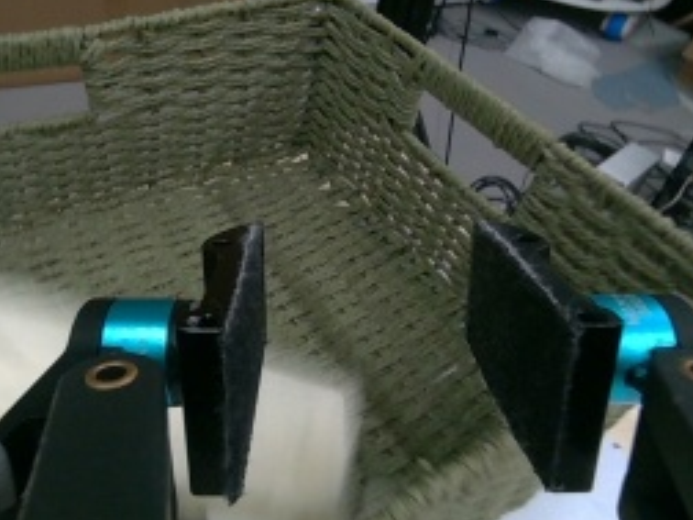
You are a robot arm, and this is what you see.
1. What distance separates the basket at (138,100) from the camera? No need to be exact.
Around 12 in.
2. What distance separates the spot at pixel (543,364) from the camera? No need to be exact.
Around 3 in.
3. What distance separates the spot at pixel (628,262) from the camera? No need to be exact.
Around 10 in.
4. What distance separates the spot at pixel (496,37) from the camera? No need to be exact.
Around 88 in.
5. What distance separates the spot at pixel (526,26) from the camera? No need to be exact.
Around 89 in.
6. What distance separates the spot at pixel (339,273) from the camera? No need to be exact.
Around 13 in.
